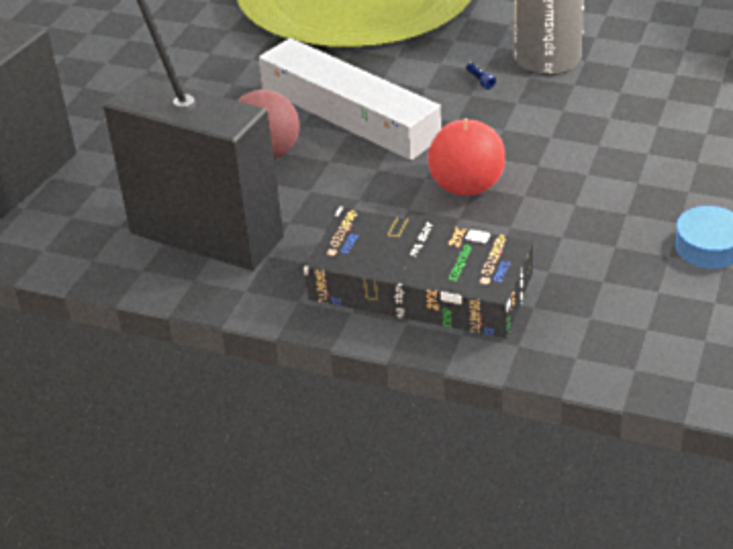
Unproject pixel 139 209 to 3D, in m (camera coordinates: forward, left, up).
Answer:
(1.232, 0.194, 0.057)

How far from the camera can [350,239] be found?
1180mm

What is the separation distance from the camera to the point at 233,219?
1.181m

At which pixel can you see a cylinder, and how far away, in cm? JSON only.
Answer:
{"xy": [709, 237], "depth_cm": 117.6}

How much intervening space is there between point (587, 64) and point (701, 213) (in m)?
0.288

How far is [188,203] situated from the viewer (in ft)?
3.921

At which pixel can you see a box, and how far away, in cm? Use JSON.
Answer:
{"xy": [352, 98], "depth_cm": 133.4}

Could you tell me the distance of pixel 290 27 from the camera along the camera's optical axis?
149.0 centimetres

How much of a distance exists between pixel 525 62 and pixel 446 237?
31.6cm

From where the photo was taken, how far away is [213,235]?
3.958 feet

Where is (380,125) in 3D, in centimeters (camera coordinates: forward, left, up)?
(132.3, -1.3, 14.0)

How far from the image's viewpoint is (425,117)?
1.308m

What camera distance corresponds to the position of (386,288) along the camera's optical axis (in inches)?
44.91

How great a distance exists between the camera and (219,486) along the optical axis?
2.285m
